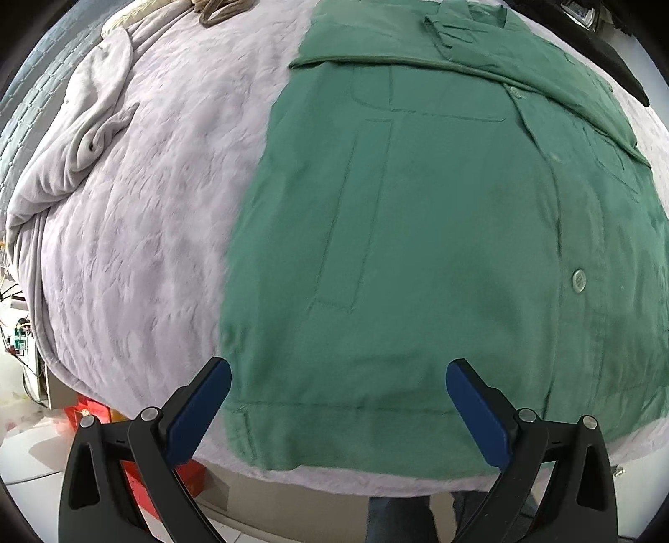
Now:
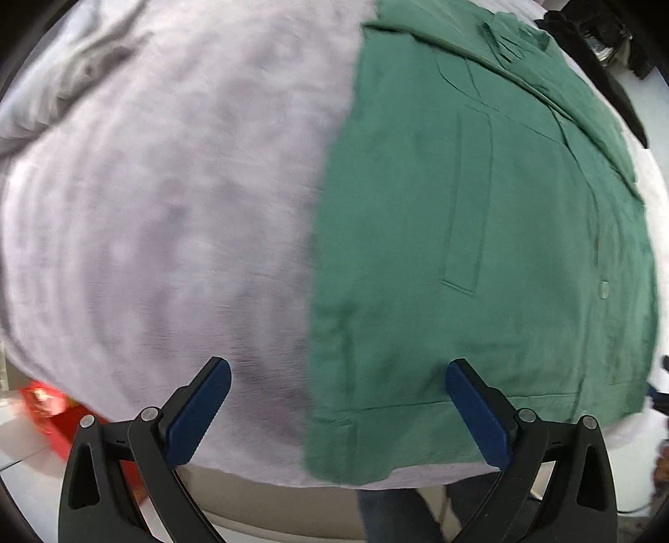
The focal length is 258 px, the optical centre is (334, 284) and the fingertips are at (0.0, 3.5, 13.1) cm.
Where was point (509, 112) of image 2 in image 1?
[429, 108]
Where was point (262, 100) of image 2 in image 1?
[205, 166]
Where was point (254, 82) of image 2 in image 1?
[199, 152]
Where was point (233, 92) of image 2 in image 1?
[186, 162]
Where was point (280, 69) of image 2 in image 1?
[222, 132]
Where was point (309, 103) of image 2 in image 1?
[234, 161]
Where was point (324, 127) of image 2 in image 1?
[242, 182]
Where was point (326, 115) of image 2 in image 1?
[245, 170]
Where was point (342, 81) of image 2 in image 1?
[265, 131]
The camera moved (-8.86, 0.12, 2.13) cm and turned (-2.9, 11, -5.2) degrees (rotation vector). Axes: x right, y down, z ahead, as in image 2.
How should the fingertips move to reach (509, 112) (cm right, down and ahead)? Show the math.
Match in image 1: (429, 108)
Lens distortion: too large to triangulate
Estimated depth ≈ 14.0 cm
Right of the camera ≈ 14.5 cm
Down from the camera ≈ -14.3 cm
Offset = (right, down, depth) − fingertips = (14.5, -14.3, 14.0) − (0.0, 3.5, 13.1) = (14.5, -17.8, 0.9) cm
Is that point where the fingertips would close? no
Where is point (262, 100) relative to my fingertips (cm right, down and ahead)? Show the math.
Match in image 1: (205, 166)
Lens distortion: too large to triangulate
Estimated depth ≈ 13.7 cm
Right of the camera ≈ -4.9 cm
Down from the camera ≈ -12.5 cm
Offset = (right, down, depth) − fingertips = (-4.9, -12.5, 13.7) − (0.0, 3.5, 13.1) = (-4.9, -16.0, 0.6) cm
Is that point where the fingertips would close? no
